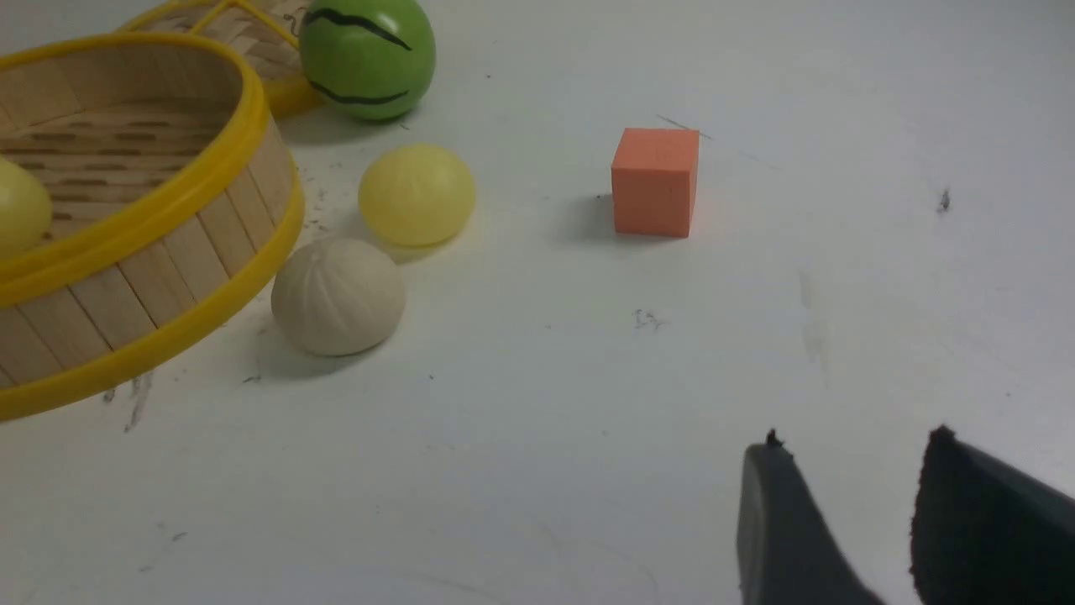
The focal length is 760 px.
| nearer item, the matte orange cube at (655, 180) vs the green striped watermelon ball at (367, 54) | matte orange cube |
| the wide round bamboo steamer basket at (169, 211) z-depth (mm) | 297 |
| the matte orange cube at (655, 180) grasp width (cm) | 3.7 |
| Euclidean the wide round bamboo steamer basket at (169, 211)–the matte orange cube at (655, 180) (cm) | 19.6 |
